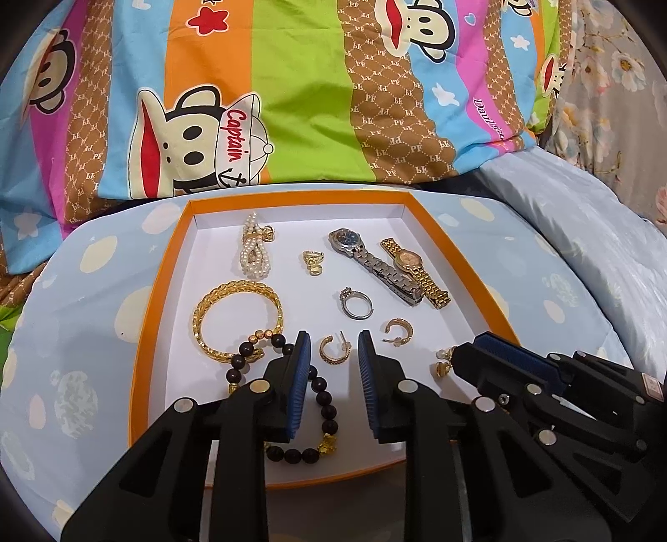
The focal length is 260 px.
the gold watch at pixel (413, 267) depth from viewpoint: 193 millimeters
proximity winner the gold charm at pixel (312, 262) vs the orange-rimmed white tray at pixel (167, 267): the orange-rimmed white tray
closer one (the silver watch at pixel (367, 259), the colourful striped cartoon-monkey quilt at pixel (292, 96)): the silver watch
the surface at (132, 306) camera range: 145 millimeters
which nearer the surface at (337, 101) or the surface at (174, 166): the surface at (174, 166)
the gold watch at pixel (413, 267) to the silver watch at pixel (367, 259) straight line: 37 millimeters
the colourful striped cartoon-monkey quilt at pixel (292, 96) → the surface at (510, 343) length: 375 millimeters
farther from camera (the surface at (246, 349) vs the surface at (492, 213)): the surface at (492, 213)
